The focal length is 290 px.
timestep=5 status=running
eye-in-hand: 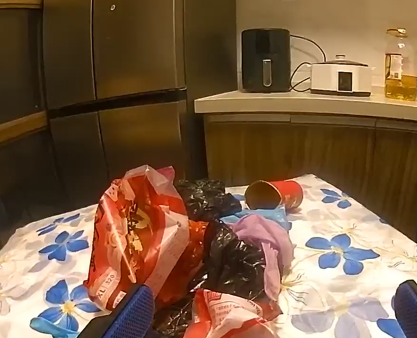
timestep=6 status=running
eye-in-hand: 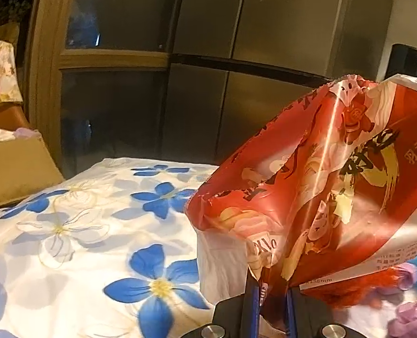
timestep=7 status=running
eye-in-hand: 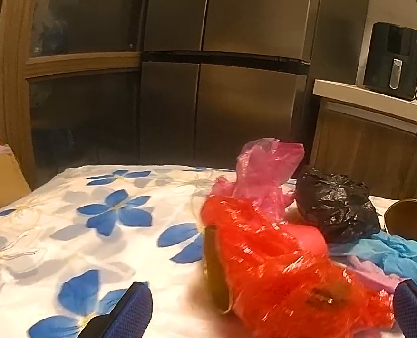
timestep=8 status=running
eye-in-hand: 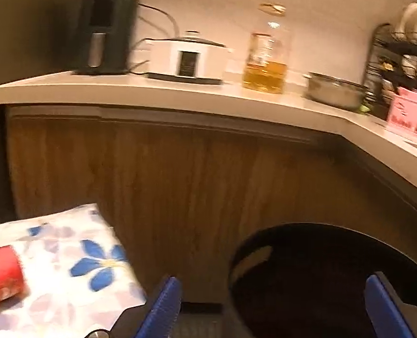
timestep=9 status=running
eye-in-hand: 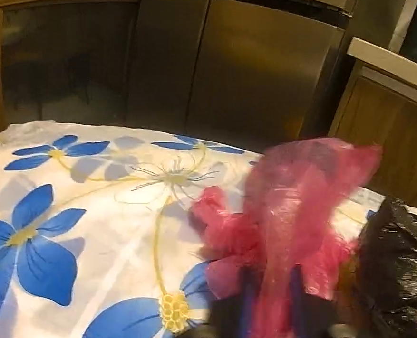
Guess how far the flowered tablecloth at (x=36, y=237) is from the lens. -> ~6.3in
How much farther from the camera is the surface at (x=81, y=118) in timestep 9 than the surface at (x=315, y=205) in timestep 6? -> 39.3in
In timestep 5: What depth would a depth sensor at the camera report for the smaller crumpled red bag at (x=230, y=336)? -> ~7.5in
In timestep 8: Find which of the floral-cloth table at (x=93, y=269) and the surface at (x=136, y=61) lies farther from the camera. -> the surface at (x=136, y=61)
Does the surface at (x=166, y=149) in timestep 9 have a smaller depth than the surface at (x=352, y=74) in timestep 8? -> yes
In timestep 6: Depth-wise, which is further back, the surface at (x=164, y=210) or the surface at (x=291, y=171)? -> the surface at (x=164, y=210)
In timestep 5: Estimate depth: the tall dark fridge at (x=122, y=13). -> ~36.4in
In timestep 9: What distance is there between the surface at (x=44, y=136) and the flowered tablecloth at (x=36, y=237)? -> ~6.8in
